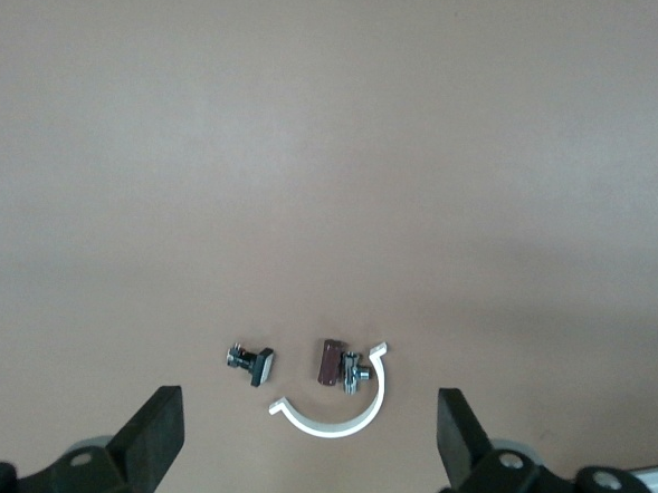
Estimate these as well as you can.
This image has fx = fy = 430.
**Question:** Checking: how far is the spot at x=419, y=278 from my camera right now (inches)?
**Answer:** 24.0

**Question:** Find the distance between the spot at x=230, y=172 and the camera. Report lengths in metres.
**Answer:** 0.615

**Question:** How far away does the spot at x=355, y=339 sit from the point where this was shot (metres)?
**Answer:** 0.630

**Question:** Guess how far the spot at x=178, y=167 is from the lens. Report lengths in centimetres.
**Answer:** 62.1

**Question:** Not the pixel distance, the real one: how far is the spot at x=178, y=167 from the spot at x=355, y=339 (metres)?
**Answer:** 0.355

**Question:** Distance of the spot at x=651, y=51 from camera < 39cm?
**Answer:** nope

